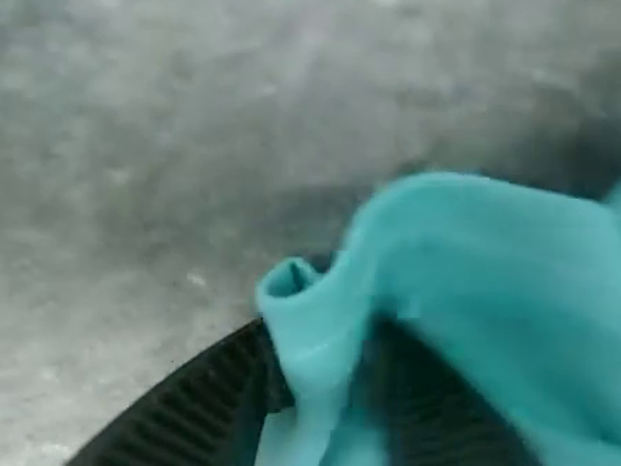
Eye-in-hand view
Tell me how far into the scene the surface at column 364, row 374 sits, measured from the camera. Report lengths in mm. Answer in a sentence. Seen from the camera, the surface at column 364, row 374 lies at a depth of 115 mm.
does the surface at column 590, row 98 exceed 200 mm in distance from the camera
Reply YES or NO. NO
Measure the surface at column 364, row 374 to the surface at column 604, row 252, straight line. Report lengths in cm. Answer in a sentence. The surface at column 604, row 252 lies at a distance from the surface at column 364, row 374 of about 4.7 cm.
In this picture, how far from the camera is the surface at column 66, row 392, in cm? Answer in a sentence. The surface at column 66, row 392 lies at roughly 12.0 cm from the camera.
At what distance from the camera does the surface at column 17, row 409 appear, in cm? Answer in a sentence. In camera coordinates, the surface at column 17, row 409 has a depth of 12.1 cm.
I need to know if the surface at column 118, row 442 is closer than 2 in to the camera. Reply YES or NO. NO
